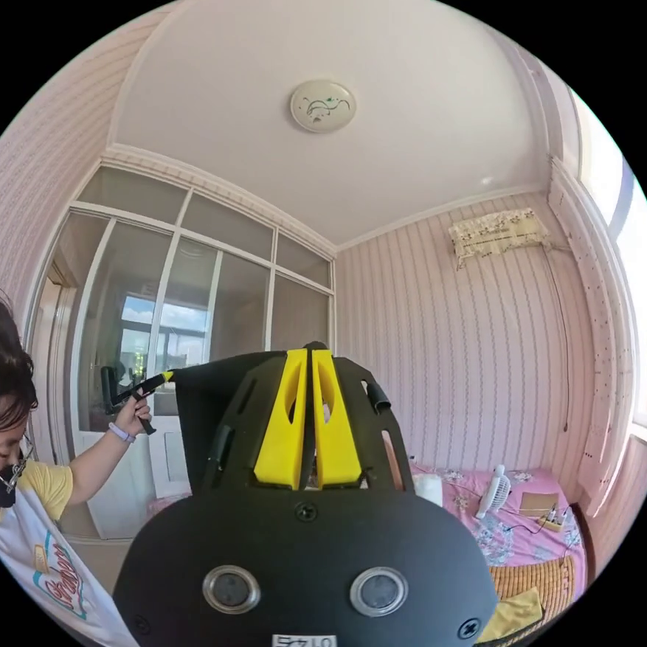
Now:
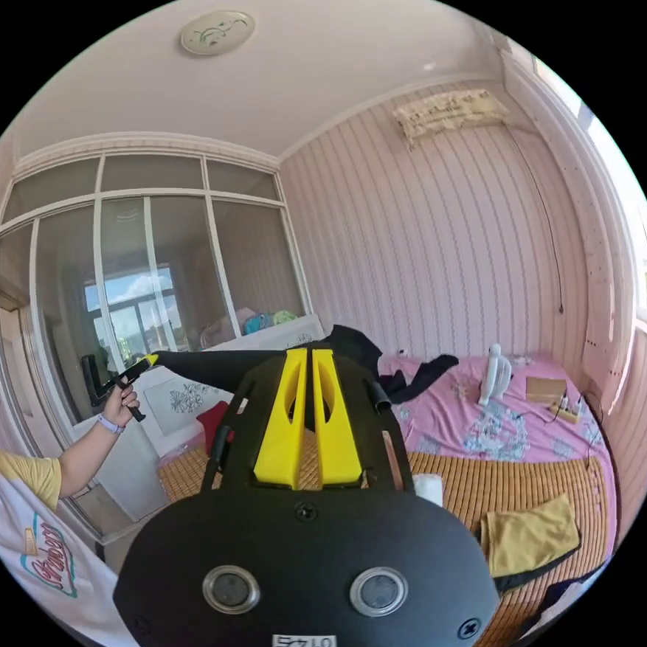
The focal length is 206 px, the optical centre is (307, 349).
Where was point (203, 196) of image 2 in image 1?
[269, 268]
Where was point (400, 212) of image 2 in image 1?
[437, 328]
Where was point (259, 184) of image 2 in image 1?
[314, 265]
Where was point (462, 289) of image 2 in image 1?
[479, 407]
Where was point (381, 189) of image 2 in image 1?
[425, 302]
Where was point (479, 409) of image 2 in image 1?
[476, 521]
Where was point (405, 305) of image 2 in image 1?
[424, 413]
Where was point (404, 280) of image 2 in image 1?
[428, 390]
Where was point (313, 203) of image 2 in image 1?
[360, 300]
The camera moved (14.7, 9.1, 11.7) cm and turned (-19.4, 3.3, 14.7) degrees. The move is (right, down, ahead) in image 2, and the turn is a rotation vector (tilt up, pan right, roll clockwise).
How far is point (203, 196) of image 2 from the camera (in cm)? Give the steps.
Same point in image 1: (269, 268)
Lens distortion: too large to triangulate
Depth by eye: about 119.4 cm
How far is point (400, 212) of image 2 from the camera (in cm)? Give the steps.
Same point in image 1: (437, 328)
Lens distortion: too large to triangulate
Depth by eye: about 119.9 cm
